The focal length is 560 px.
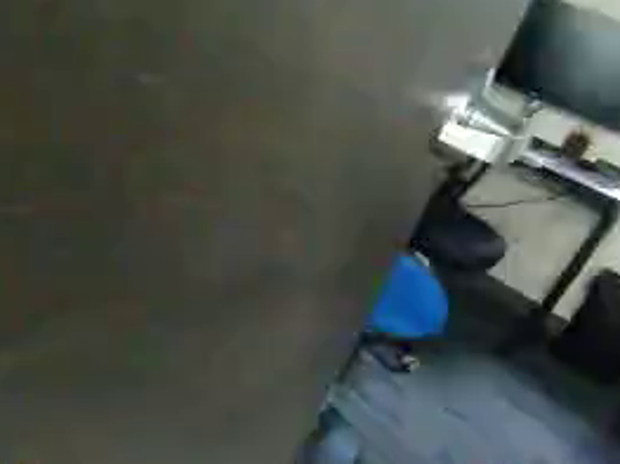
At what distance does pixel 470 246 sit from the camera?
1938 millimetres

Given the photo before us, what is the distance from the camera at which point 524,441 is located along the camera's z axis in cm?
191.0

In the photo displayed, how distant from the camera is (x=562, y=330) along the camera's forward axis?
2683mm

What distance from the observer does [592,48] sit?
8.551ft

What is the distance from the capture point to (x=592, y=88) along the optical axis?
2628 mm

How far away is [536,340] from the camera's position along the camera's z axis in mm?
2713

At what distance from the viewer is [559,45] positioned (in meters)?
2.665

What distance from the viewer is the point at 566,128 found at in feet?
9.280
